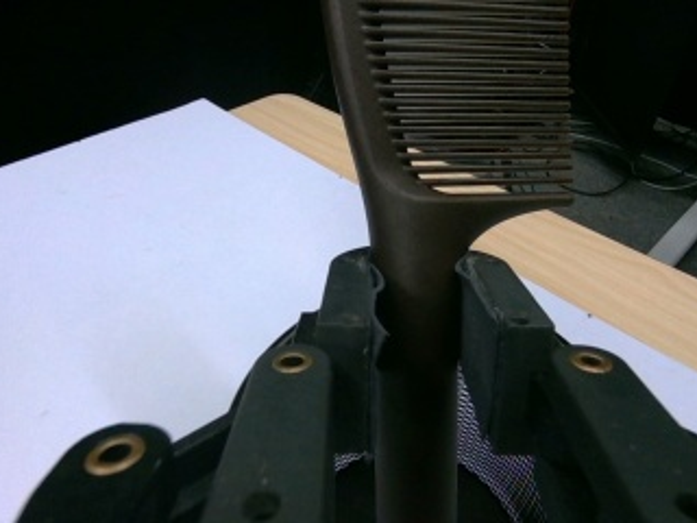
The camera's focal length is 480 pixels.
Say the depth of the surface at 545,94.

I'd say 0.080 m.

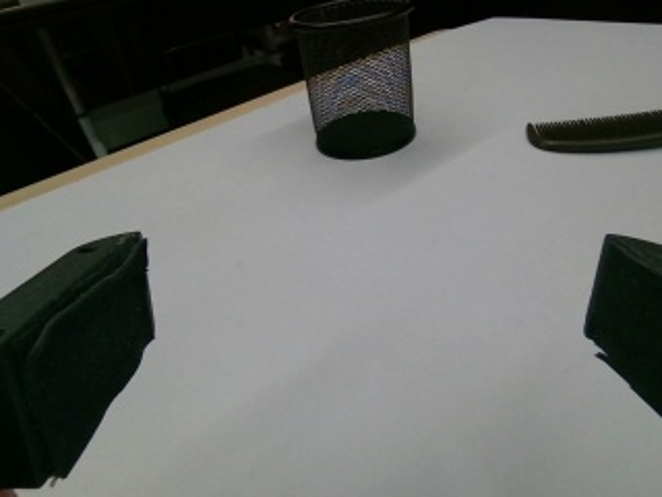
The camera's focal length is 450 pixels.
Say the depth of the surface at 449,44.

I'd say 0.590 m.

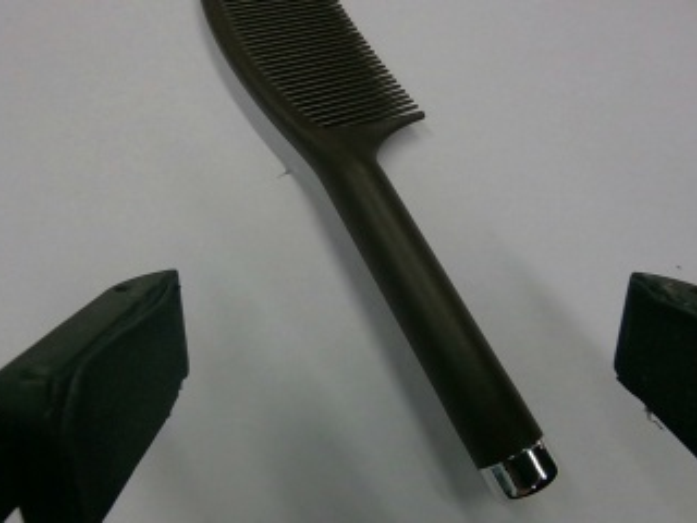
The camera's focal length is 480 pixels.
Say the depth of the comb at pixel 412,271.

I'd say 0.133 m.

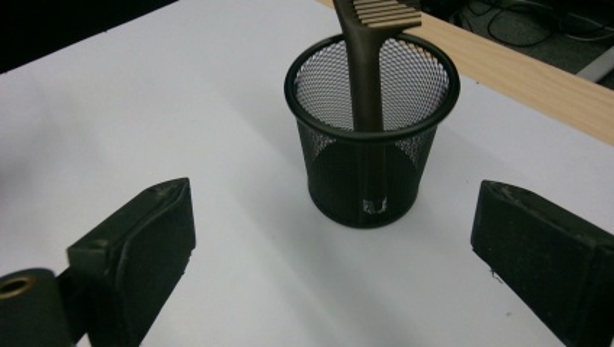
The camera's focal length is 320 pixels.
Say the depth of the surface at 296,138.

I'd say 0.279 m.

